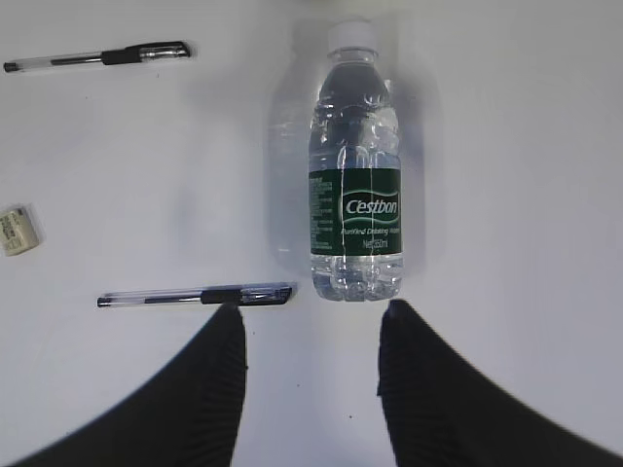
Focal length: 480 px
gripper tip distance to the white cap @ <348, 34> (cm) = 23.0
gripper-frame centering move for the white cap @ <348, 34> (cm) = 3.0 to the right, then 5.2 up
